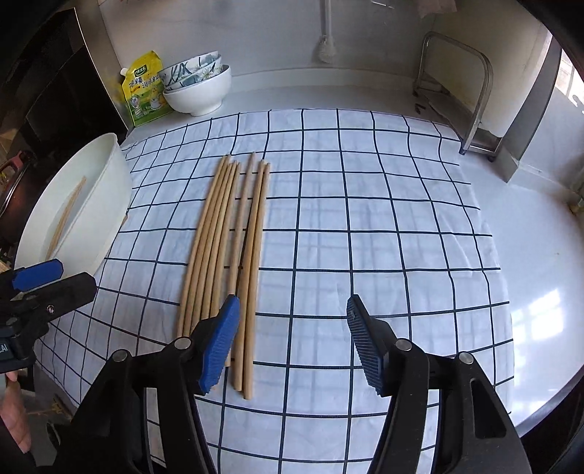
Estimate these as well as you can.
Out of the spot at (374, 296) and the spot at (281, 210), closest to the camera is the spot at (374, 296).
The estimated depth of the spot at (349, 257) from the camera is 7 in.
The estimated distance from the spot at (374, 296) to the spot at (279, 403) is 4 in.
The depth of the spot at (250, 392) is 5 in.
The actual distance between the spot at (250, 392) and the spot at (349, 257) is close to 5 in.
